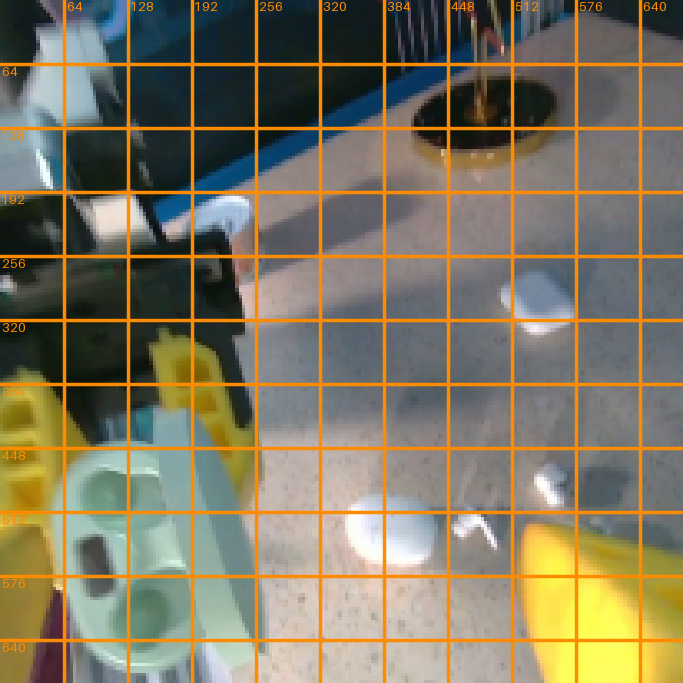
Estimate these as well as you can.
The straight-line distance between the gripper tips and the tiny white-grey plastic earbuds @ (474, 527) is 30.9 cm.
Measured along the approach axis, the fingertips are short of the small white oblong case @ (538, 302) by 34.4 cm.
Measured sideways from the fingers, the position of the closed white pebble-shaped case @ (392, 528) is 7.4 cm right.
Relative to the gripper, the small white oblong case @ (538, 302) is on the right.
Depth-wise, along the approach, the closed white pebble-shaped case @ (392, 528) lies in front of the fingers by 20.2 cm.
